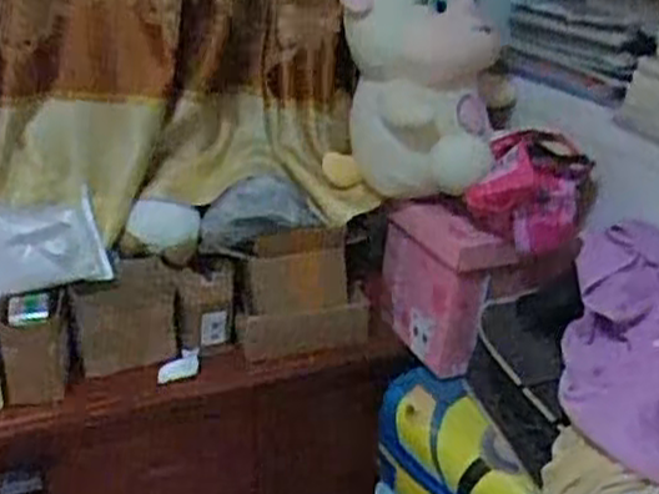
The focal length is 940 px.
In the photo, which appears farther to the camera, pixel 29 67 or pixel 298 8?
pixel 29 67

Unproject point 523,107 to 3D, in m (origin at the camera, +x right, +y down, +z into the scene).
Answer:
(0.308, -0.221, 1.487)

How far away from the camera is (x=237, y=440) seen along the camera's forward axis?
1.59 metres

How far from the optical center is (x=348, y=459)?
166.9cm

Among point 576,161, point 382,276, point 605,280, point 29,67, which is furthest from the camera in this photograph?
point 29,67

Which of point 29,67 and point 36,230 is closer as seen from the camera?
point 36,230

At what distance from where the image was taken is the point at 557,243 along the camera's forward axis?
139.5cm

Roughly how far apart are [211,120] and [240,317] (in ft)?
1.04

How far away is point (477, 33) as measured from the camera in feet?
4.67

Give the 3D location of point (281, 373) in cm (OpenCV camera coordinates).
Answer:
(-7.8, 20.5, 152.1)

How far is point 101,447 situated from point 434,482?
54.0 cm

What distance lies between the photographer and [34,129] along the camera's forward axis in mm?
1367

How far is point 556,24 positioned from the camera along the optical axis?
4.645ft

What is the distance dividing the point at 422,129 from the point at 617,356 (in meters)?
0.44

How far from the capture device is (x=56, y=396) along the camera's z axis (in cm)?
146.6

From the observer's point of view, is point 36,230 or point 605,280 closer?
point 605,280

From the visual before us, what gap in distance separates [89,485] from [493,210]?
0.80 meters

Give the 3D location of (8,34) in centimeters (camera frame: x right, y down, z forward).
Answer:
(-56.4, -37.3, 164.9)

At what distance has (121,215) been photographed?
1481 millimetres

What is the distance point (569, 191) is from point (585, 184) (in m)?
0.03

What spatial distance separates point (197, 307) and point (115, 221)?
7.42 inches

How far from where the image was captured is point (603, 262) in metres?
1.28

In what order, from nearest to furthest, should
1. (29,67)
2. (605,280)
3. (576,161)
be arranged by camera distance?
(605,280), (576,161), (29,67)
